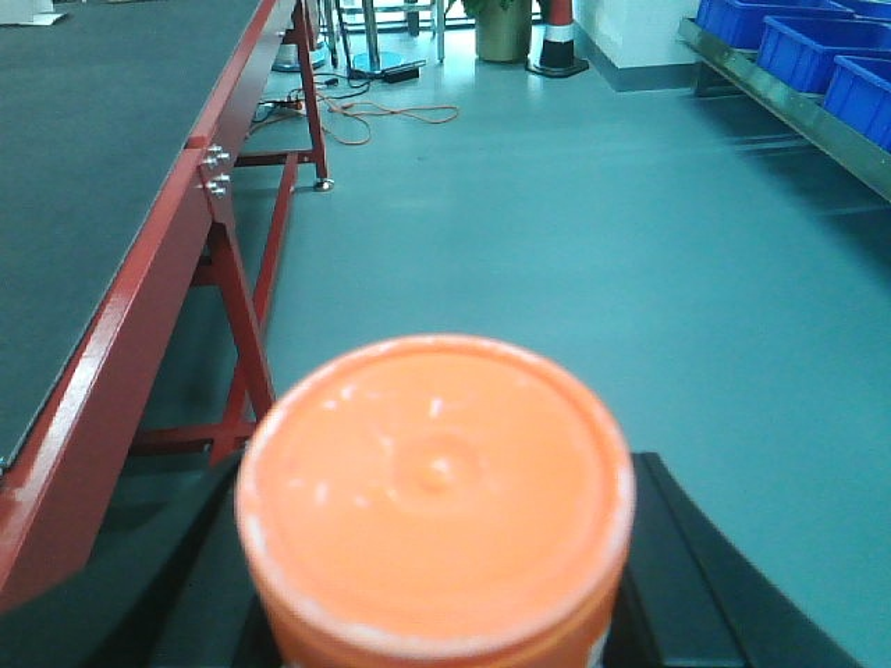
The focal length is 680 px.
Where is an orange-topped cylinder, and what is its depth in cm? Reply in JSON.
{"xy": [435, 473], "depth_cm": 9.0}
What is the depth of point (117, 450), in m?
0.557
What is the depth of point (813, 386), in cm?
160.1
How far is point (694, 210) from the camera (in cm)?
217.8
